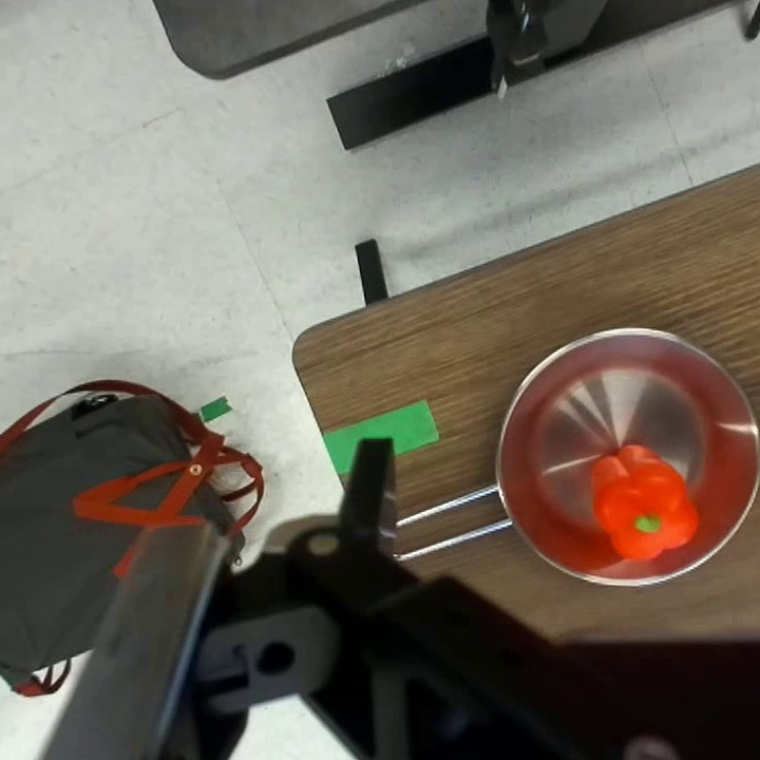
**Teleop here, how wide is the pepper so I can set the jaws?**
About 5.0 cm

